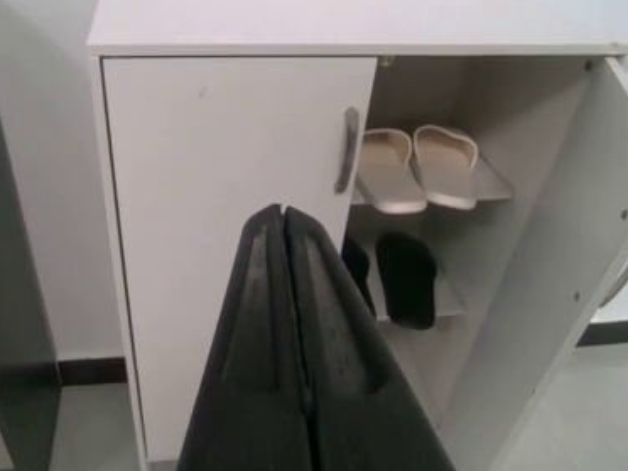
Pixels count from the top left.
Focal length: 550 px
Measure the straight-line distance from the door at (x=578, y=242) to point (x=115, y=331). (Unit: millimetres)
837

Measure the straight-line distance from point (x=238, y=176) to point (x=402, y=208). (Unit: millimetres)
219

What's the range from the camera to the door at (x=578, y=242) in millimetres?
680

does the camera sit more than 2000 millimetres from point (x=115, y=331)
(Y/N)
N.

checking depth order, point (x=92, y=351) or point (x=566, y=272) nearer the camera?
point (x=566, y=272)

